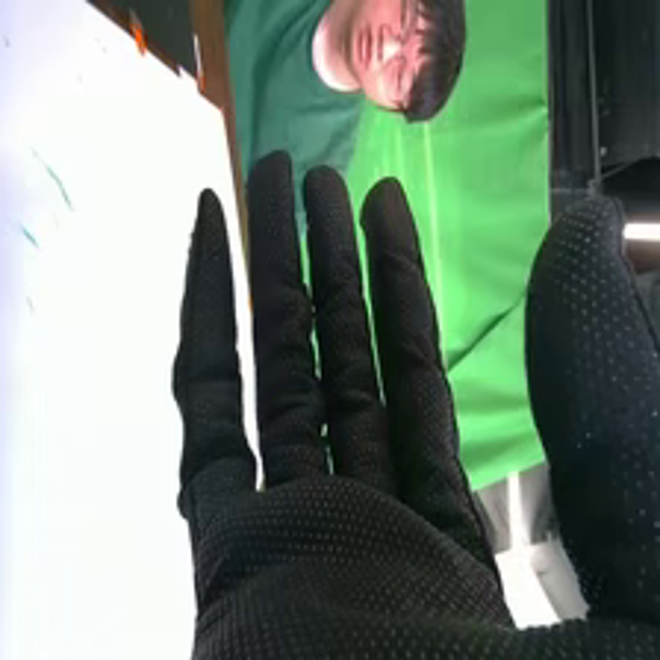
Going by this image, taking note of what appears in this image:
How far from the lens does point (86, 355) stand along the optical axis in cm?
20.6

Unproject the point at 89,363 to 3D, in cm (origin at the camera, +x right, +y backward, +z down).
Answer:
(-15.3, -20.7, 1.3)

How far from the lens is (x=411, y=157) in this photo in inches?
50.36

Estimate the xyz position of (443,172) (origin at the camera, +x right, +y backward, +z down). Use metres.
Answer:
(0.420, -1.266, -0.334)

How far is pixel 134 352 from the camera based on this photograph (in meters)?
0.24

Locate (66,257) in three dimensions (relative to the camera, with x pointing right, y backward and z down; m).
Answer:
(-0.160, -0.197, -0.024)

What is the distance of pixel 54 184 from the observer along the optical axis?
194 millimetres

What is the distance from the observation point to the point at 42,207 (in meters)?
0.19

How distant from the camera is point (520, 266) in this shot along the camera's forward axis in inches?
51.05

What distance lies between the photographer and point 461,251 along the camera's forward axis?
1281mm

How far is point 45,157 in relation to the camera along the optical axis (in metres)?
0.19

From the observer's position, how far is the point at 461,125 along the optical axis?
1255mm
